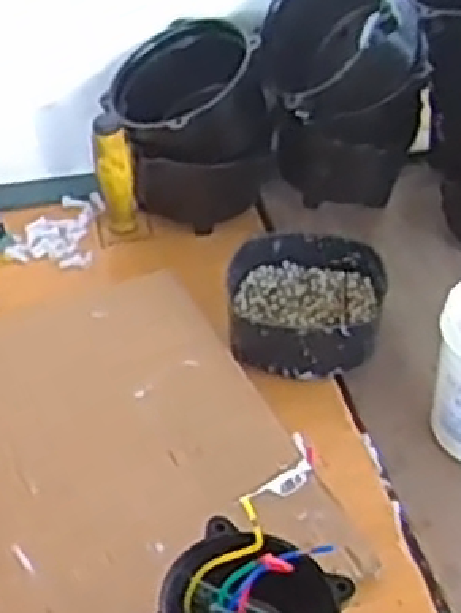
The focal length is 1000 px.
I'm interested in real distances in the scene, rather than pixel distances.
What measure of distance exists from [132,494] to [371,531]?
0.523 ft

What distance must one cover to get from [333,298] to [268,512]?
218 millimetres

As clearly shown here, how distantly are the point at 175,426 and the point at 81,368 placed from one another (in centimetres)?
9.7

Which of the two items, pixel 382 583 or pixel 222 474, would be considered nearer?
pixel 382 583

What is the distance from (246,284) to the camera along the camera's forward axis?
32.33 inches

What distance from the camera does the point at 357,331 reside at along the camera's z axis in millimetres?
748

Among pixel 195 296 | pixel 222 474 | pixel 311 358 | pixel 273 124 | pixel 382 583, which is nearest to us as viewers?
pixel 382 583

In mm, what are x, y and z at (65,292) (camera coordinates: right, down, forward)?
(-137, -11, 840)

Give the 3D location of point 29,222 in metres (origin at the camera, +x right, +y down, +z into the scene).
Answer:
(-0.182, -0.074, 0.927)

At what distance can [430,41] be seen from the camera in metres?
0.920

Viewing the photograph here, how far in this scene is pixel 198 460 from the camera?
67.5 centimetres

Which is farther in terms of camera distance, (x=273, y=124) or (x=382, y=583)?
(x=273, y=124)

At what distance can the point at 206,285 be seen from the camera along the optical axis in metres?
0.832

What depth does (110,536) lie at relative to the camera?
0.628 meters

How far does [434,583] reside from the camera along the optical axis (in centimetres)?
61.8

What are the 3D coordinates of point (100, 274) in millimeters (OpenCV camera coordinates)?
(-110, -26, 862)

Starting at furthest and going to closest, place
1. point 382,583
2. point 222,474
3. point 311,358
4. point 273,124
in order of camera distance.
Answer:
point 273,124, point 311,358, point 222,474, point 382,583

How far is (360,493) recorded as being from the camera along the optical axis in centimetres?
66.8

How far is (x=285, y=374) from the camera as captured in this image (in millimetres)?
752

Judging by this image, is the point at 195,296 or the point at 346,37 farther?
the point at 346,37

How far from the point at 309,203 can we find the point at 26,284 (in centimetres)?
27.5

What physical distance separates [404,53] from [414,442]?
324mm

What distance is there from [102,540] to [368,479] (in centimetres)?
19.1
